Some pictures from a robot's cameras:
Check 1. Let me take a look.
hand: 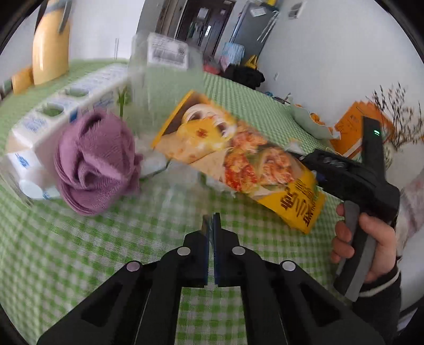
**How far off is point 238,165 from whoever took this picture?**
13.5 cm

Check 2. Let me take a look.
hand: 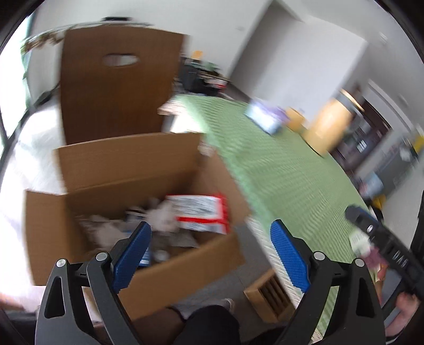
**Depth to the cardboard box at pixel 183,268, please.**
23.3 cm

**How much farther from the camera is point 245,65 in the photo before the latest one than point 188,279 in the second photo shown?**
196.4 cm

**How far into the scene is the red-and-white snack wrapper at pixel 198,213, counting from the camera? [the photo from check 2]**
33.5 cm

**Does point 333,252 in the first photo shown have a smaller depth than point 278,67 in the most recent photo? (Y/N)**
Y

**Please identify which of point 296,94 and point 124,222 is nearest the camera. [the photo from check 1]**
point 124,222

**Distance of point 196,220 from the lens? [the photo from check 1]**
15.1 cm

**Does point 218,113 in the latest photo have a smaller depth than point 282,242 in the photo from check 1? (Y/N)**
N

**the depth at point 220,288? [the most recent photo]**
80.9 cm

